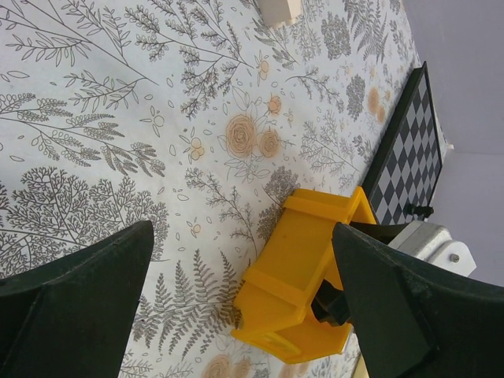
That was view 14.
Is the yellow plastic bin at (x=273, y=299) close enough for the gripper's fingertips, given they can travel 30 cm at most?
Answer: Yes.
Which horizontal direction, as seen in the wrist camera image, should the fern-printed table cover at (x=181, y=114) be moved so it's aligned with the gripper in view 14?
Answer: right
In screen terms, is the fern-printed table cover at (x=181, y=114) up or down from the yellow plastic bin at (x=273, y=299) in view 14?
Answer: up
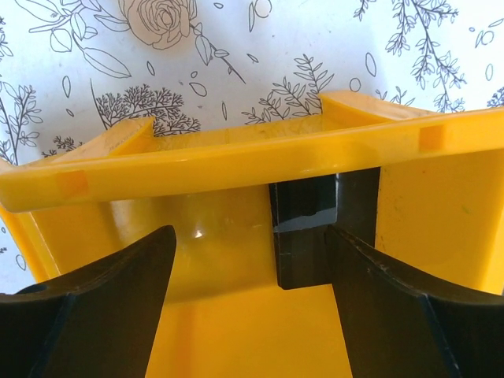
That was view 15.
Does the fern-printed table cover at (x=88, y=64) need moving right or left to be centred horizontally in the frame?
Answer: right
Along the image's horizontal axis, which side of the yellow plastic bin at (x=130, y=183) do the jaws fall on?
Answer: right
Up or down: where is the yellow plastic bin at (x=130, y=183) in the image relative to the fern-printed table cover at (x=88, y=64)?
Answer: down
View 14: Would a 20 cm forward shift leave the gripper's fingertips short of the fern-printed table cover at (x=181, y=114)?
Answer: No.
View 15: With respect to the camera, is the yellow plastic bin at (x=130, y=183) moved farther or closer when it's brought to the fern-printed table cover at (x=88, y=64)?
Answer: farther
